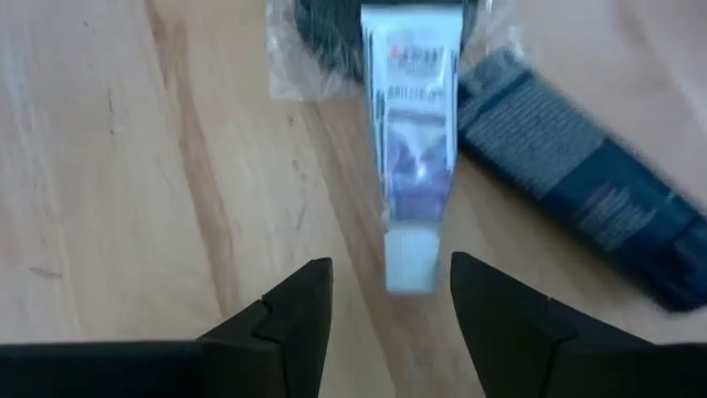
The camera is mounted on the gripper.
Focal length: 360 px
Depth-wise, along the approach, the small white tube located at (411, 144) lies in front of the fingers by 1.4 centimeters.
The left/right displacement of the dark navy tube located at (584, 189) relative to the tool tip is 5.6 centimeters to the right.
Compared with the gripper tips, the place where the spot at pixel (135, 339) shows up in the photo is lower.
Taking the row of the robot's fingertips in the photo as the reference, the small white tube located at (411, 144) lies above it.
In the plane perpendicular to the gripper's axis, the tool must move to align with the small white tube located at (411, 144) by 0.7 centimeters to the right and 3.4 centimeters up.
